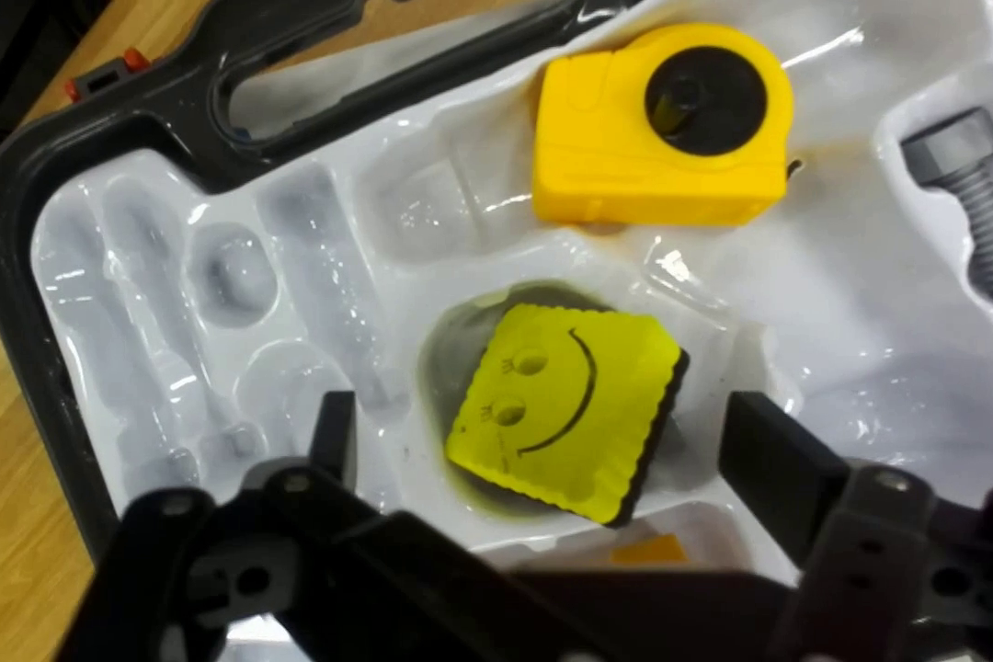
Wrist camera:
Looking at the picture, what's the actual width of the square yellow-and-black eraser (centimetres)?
4.9 cm
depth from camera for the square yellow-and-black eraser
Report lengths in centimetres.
17.0 cm
